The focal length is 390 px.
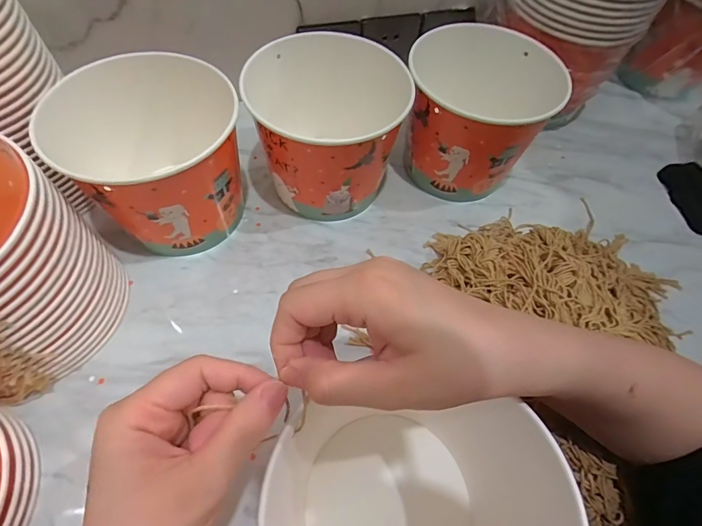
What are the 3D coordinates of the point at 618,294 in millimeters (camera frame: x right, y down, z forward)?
(261, 31, 378)

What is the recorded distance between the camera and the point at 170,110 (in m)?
0.42

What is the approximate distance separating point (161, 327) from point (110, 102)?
0.23 meters

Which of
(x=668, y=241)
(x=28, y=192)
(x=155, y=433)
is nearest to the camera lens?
(x=155, y=433)

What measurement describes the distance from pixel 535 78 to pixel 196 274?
16.95 inches

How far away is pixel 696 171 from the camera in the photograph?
20.00 inches

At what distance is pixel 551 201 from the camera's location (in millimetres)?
497

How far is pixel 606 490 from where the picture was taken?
0.30 metres

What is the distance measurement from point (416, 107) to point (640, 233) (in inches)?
12.84

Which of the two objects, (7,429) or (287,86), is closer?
(7,429)

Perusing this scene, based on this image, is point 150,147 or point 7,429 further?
point 150,147

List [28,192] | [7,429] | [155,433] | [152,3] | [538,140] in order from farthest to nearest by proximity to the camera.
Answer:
[538,140]
[152,3]
[7,429]
[28,192]
[155,433]

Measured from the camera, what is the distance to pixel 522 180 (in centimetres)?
50.4

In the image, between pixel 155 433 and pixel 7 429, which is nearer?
pixel 155 433

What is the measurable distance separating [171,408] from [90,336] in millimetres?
211

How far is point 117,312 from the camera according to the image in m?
0.37

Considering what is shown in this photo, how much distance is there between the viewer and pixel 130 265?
0.40 m

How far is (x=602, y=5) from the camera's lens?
416 millimetres

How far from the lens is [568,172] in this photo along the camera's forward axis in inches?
20.42

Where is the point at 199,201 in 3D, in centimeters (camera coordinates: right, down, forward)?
(-13.8, -5.6, 35.4)

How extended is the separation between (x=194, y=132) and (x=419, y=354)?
39.3 cm

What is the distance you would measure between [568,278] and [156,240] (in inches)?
15.26

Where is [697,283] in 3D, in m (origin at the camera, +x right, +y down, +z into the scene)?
(0.391, 0.023, 0.437)
